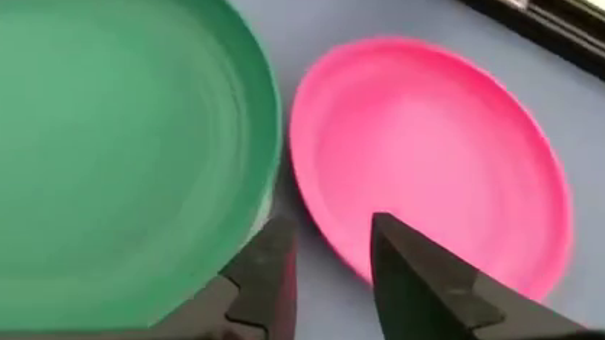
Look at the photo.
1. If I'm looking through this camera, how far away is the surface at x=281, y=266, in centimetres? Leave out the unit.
7.8
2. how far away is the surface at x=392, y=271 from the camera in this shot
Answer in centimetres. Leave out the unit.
9.0
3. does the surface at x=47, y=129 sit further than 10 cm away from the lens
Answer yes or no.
yes
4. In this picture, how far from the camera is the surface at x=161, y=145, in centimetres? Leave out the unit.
25.9
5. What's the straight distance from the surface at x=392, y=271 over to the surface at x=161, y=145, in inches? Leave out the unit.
7.8
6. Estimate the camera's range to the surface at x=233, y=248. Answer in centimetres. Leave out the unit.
22.6
